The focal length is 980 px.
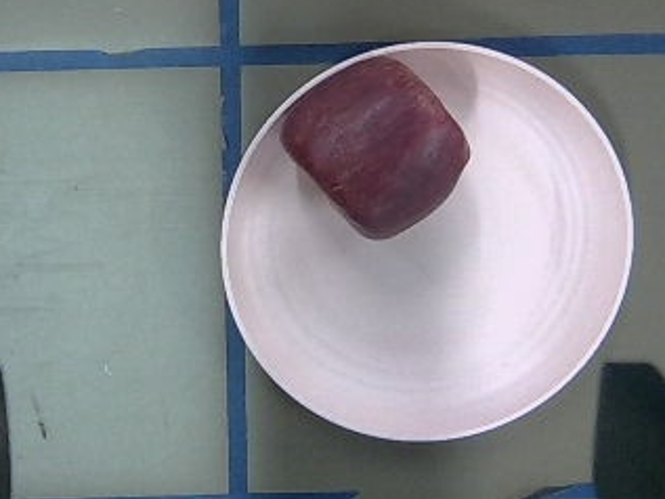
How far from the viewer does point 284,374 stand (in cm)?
49.3

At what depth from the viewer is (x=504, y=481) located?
1.795ft

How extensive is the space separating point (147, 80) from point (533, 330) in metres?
0.230

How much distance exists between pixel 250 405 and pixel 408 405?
8.1cm

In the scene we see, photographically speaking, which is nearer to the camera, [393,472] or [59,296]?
[59,296]

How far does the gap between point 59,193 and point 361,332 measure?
0.168 meters

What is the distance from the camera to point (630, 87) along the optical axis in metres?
0.495

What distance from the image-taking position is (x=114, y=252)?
19.27 inches

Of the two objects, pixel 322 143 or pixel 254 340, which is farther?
pixel 254 340

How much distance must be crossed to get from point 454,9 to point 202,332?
205 mm

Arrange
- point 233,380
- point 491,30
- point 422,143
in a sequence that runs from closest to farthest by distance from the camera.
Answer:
1. point 422,143
2. point 491,30
3. point 233,380

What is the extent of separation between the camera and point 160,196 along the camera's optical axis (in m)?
0.484

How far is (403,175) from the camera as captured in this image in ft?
1.361

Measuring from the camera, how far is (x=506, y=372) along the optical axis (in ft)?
1.690

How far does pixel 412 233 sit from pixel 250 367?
0.355 ft

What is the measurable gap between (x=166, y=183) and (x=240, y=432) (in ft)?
0.455

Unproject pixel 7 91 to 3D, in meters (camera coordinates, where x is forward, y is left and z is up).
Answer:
(0.461, 0.158, 0.076)

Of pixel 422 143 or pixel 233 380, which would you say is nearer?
pixel 422 143

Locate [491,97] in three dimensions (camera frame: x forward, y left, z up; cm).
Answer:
(47.7, -7.6, 7.3)

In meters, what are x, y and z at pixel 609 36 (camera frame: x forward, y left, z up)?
(0.486, -0.134, 0.104)

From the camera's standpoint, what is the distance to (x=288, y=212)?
19.14 inches

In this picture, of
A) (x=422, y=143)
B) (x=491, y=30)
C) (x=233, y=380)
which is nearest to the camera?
(x=422, y=143)

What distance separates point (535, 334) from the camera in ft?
1.682
